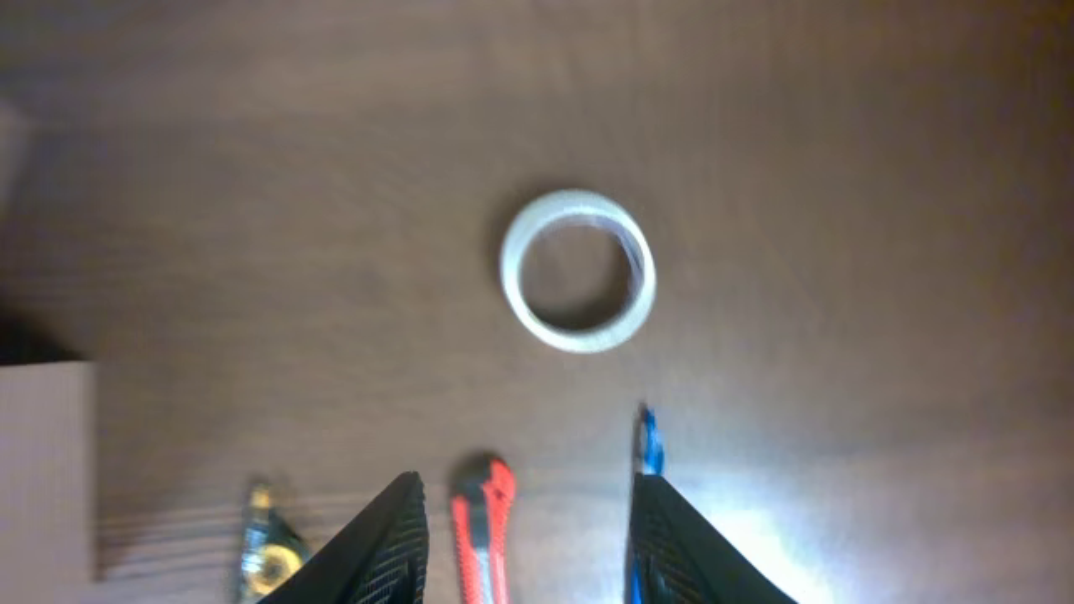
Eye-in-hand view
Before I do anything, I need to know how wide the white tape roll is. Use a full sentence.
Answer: The real-world width of the white tape roll is close to 91 millimeters.
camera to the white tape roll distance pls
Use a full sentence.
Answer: Looking through the camera, the white tape roll is about 342 millimeters away.
